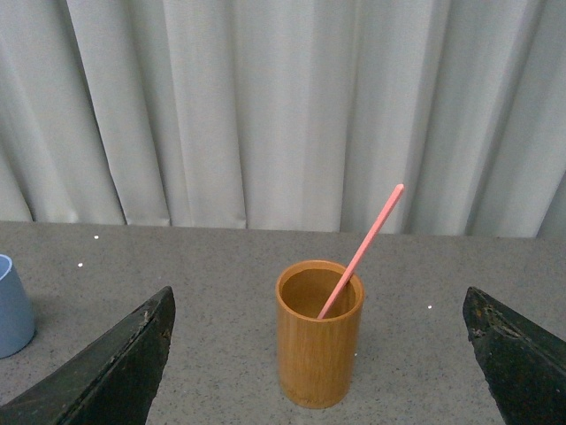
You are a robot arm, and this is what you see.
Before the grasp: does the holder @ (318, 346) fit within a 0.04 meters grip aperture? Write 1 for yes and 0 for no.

0

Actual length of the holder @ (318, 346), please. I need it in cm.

14.6

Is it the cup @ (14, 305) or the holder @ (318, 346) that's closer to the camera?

holder

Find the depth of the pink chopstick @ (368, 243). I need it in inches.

12.7

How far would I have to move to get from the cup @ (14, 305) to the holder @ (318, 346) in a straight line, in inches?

13.7

